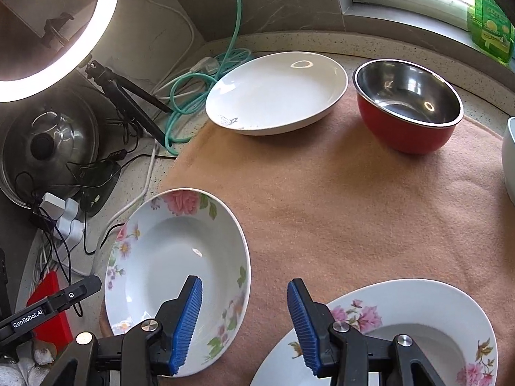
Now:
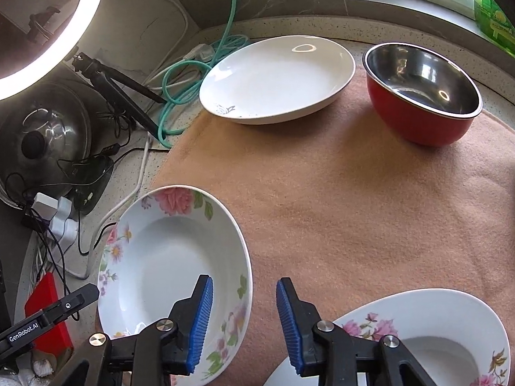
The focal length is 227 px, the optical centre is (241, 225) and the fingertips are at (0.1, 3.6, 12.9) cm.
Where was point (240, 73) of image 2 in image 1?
[243, 86]
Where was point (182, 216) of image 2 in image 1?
[189, 216]
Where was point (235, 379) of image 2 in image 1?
[233, 366]
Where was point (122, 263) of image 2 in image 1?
[129, 259]
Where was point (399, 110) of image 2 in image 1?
[384, 123]
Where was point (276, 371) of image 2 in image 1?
[269, 357]
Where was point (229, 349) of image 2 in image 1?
[229, 333]
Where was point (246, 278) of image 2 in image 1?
[245, 271]
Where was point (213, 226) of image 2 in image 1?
[215, 225]
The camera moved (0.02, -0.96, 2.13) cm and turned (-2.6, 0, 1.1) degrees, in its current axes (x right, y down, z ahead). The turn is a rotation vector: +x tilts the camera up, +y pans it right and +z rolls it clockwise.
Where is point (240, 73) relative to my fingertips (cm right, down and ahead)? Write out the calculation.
Match in image 1: (243, 86)
Lens distortion: too large to triangulate
Depth ≈ 24.9 cm
Right of the camera ≈ -0.1 cm
Down from the camera ≈ -20.0 cm
Offset = (right, down, depth) - fingertips = (-0.1, -20.0, 24.9) - (0.1, 3.6, 12.9) = (-0.2, -23.6, 12.0) cm
Would the fingertips close on that exact spot? no
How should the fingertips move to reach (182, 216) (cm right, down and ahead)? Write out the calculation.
Match in image 1: (189, 216)
Lens distortion: small
Corrected for the turn = (189, 216) rotated by (2.6, 0, -1.1) degrees = (189, 207)
Shift in y = 207 - 216 = -9 px, too small to triangulate
Depth ≈ 19.4 cm
Right of the camera = (x - centre x) · depth / focal length = (182 - 241) · 19.4 / 227 = -5.0 cm
Down from the camera = (y - centre y) · depth / focal length = (216 - 225) · 19.4 / 227 = -0.8 cm
Offset = (right, down, depth) - fingertips = (-5.0, -0.8, 19.4) - (0.1, 3.6, 12.9) = (-5.1, -4.4, 6.5) cm
Would the fingertips close on that exact spot? no
